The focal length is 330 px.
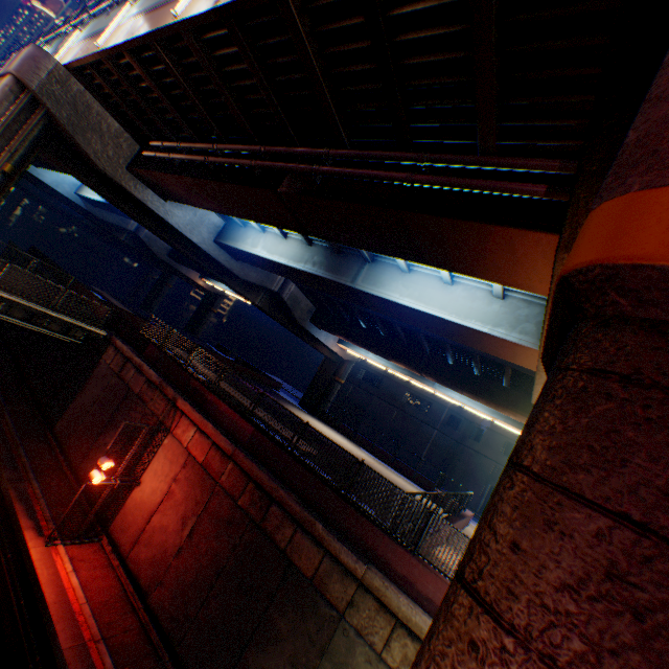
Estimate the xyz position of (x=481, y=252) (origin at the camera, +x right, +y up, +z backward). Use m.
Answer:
(3.04, 1.70, -6.92)

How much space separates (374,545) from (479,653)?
32.6 feet

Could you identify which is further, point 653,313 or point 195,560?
point 195,560

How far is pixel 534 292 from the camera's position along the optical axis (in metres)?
7.21

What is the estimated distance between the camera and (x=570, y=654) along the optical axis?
2.77 feet

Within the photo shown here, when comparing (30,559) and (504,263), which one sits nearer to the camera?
(504,263)

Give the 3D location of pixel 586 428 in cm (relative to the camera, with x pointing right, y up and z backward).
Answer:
(78, -29, -104)

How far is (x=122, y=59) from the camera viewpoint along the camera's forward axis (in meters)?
11.0

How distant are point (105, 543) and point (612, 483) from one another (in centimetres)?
1796

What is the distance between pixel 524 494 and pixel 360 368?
47.9 meters

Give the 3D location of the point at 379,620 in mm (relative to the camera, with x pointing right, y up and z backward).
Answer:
(1165, -7325, -8570)

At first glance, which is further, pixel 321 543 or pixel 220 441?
pixel 220 441

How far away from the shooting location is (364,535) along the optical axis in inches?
381

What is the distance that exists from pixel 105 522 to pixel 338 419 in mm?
23584

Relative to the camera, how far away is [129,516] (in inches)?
539

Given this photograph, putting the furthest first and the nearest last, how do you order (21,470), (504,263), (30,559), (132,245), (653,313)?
1. (132,245)
2. (21,470)
3. (30,559)
4. (504,263)
5. (653,313)

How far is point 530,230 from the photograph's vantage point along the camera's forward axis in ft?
18.6

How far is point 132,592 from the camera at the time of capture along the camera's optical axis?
39.6ft

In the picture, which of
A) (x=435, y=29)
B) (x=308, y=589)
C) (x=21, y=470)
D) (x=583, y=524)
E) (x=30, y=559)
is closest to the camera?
(x=583, y=524)

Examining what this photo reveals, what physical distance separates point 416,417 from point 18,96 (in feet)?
138

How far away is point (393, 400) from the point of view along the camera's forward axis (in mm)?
44562

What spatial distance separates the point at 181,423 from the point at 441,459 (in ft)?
116

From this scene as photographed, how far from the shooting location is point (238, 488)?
11.9 m
